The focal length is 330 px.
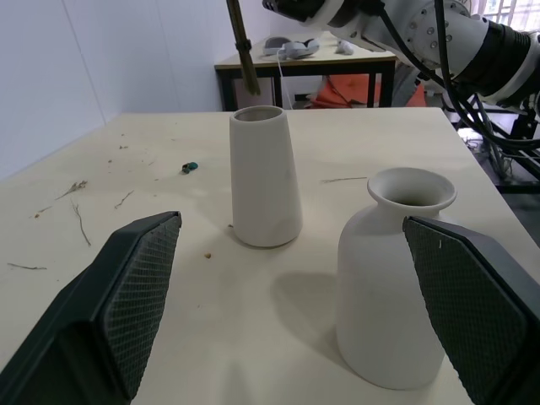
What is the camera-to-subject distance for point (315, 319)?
0.887ft

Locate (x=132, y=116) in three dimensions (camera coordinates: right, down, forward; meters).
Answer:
(-0.354, -0.227, 0.865)

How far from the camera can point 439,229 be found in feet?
0.284

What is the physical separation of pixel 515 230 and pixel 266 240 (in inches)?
10.25

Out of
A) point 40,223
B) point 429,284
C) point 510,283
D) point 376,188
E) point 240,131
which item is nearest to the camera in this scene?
point 510,283

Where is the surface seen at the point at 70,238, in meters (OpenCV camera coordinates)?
(-0.245, 0.043, 0.408)

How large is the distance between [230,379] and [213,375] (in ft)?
0.044

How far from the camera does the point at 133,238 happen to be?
76 millimetres

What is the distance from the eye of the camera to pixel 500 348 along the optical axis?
0.062 m

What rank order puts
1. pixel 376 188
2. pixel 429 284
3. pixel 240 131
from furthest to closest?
pixel 240 131 → pixel 376 188 → pixel 429 284

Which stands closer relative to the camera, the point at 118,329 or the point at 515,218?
the point at 118,329

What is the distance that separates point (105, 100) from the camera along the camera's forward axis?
2.590 ft

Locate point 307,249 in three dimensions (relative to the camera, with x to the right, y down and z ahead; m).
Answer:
(0.040, 0.048, 0.351)

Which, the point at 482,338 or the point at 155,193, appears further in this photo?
the point at 155,193

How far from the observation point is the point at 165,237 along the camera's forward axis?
0.298 ft

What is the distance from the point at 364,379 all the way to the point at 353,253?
3.68 inches

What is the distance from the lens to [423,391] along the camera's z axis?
21.4cm

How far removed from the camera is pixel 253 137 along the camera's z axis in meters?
0.298

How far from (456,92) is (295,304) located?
241mm

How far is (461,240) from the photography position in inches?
3.02

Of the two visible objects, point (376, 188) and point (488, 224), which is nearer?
point (376, 188)

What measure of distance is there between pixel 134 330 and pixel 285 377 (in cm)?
19.3

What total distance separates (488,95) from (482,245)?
0.978 feet
